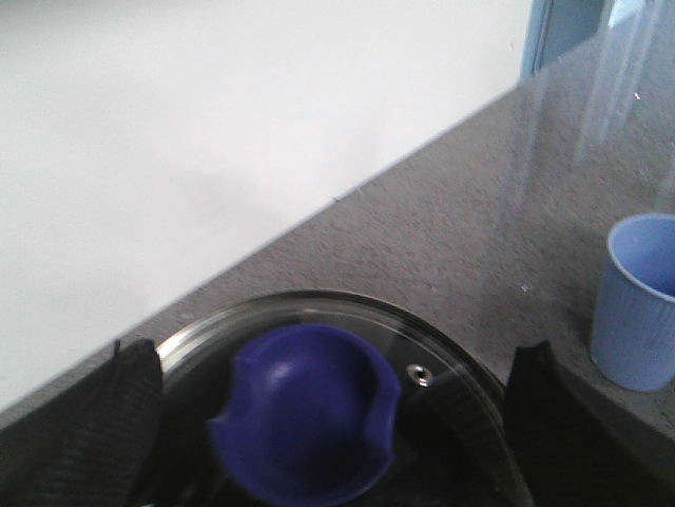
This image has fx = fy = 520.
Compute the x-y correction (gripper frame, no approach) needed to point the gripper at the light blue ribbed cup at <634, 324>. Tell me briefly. The gripper should go 0.181 metres right and 0.091 metres down.
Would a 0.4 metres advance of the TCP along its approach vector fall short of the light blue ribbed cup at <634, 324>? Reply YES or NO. NO
